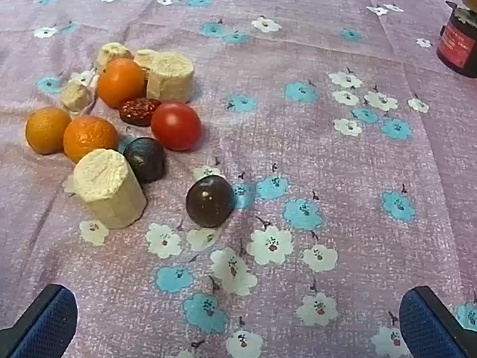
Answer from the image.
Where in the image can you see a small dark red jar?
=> (464, 43)
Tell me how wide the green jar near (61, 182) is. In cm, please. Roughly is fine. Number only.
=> Not in this picture
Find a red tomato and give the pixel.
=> (175, 126)
